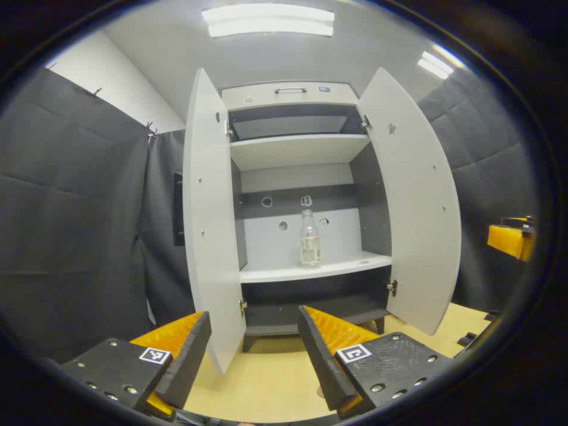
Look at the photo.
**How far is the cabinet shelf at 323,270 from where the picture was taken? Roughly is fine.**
56 centimetres

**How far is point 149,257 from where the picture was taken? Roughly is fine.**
92 centimetres

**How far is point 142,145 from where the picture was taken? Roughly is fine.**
104 centimetres

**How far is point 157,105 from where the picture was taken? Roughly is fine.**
178 centimetres

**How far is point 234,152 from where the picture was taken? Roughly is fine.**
64 centimetres

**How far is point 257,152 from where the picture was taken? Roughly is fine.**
67 centimetres

